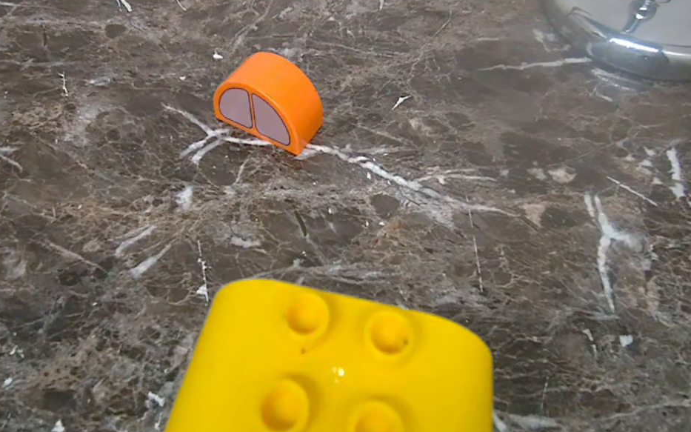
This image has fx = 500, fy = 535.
Depth of the point at (x=675, y=116) from the viewer, in millimeters? Just the number.
=> 336
For my depth test, please say which of the point at (x=55, y=190) and the point at (x=255, y=18) is the farther object.
=> point at (x=255, y=18)
The point at (x=667, y=32) closer than the point at (x=92, y=213)?
=> no
Are the camera and the point at (x=636, y=331) less than 100 mm apart?
=> no
